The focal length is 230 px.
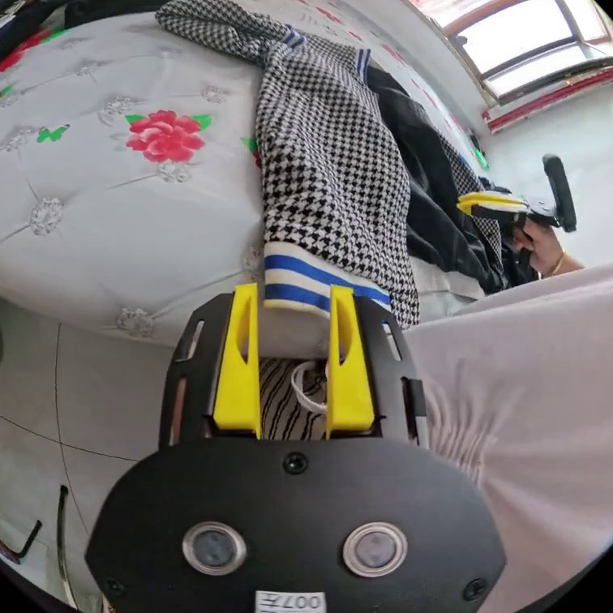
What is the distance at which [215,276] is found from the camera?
18.2cm

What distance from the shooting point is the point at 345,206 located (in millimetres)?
244

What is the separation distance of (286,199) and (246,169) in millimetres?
61

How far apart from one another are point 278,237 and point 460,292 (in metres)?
0.412

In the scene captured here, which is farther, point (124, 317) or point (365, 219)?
point (365, 219)

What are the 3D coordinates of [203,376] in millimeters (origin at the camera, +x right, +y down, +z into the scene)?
(-35, 25, 73)

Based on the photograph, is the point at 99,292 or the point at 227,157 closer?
the point at 99,292

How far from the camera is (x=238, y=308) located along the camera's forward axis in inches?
3.93

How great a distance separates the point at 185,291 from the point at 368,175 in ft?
0.822

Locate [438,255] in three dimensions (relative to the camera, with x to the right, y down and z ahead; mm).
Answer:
(226, -83, 348)

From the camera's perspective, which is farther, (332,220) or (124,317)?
(332,220)

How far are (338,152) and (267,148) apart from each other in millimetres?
101

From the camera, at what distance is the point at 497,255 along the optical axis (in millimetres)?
554

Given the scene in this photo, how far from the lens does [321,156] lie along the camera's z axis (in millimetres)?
227

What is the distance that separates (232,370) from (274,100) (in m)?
0.313

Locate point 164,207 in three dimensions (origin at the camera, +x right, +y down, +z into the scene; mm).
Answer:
(-121, -82, 160)

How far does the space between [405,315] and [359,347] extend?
0.712 ft

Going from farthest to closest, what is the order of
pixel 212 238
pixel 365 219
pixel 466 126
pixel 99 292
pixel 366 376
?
pixel 466 126 > pixel 365 219 > pixel 212 238 > pixel 99 292 > pixel 366 376

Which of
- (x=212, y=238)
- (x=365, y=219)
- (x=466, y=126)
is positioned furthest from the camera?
(x=466, y=126)

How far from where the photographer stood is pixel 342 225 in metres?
0.211

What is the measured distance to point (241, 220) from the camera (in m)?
0.199

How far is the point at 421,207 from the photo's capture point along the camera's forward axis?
0.324 metres

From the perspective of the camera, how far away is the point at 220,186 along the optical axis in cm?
19.1
